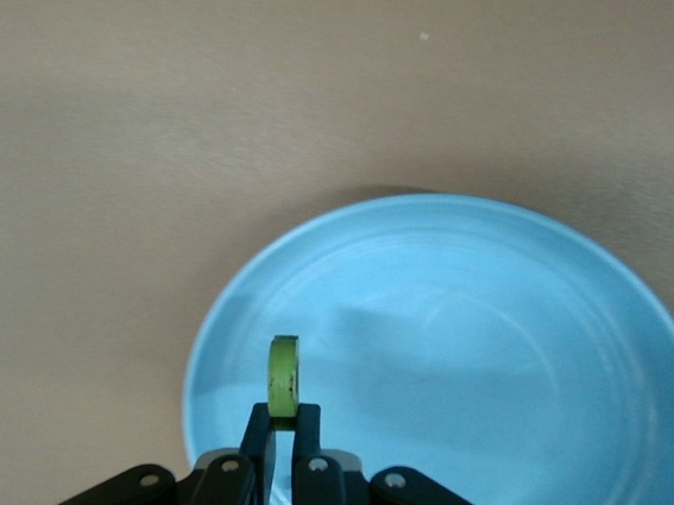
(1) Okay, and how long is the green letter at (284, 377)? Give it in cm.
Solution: 2.9cm
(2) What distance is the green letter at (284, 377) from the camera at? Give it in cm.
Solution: 14.8cm
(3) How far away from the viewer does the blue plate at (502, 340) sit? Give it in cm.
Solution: 19.0cm
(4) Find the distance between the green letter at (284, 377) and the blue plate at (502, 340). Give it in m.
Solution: 0.097m
